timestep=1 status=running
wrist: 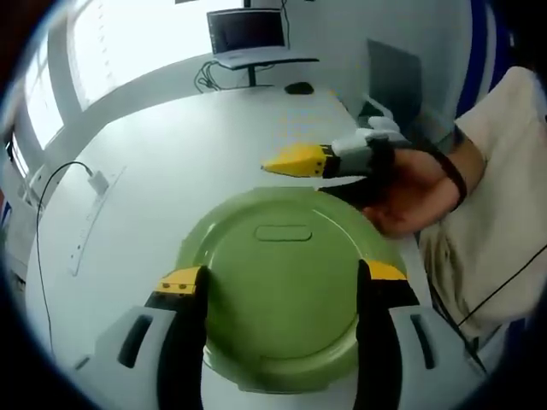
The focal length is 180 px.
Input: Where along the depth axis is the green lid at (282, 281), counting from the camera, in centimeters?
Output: 10.5
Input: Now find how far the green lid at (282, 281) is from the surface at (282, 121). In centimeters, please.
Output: 36.6
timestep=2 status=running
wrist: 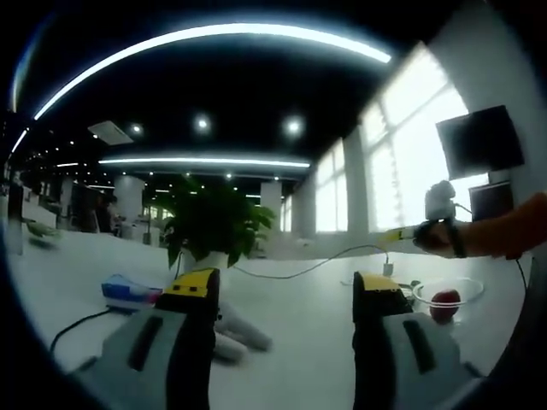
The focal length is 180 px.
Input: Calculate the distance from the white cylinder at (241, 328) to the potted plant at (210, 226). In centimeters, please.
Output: 26.2
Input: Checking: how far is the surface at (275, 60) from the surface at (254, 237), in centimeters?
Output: 240.3
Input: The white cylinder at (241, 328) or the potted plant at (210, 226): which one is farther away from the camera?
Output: potted plant
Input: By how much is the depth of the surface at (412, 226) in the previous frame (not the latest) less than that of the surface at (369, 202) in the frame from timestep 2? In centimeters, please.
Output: 210.4
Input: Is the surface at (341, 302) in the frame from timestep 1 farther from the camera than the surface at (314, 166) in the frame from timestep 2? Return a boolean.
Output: False
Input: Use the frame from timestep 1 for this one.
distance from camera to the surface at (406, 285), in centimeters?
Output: 7.3
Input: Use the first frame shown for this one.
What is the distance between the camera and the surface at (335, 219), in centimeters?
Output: 13.3
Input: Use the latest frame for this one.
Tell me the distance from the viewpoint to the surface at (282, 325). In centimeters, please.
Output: 28.0
